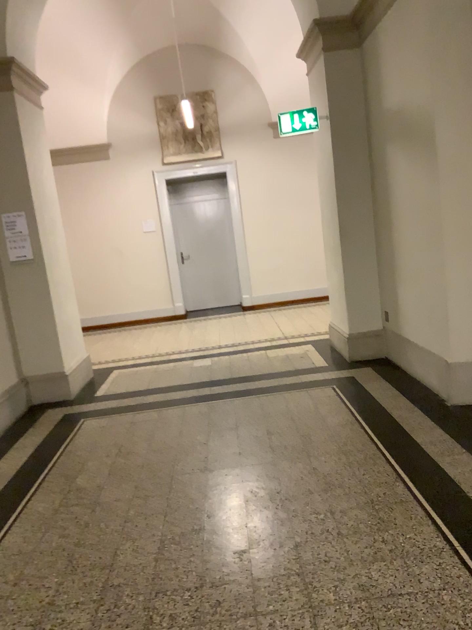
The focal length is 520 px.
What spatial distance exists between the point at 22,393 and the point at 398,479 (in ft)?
11.0

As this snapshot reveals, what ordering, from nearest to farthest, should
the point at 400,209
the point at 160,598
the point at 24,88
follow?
the point at 160,598
the point at 400,209
the point at 24,88

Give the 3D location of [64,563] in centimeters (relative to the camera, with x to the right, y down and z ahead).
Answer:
(-75, 112, 229)

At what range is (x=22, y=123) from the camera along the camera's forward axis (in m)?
4.63

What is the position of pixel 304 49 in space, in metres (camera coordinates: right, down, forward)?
(0.63, -2.32, 4.71)

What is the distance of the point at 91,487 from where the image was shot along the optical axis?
2965 mm

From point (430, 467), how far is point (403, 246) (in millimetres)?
1913

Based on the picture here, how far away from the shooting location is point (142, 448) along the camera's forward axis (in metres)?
3.44

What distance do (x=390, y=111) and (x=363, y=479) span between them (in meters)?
2.71

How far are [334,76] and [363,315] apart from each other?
2.13 metres

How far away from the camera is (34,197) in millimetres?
4758

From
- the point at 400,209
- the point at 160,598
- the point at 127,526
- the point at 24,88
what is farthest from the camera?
the point at 24,88

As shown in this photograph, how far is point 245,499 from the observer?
2.62m

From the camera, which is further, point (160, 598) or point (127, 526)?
point (127, 526)

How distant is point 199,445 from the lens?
11.1 ft

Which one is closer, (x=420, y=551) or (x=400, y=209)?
(x=420, y=551)

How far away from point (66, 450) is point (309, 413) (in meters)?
1.68

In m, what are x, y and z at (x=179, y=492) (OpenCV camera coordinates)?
(-0.29, 0.98, 2.79)

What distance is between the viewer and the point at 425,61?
3.35 meters

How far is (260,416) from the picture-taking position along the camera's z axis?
12.3 ft

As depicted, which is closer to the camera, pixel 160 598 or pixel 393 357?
pixel 160 598

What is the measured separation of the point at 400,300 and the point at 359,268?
67 centimetres

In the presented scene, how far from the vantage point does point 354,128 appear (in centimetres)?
466
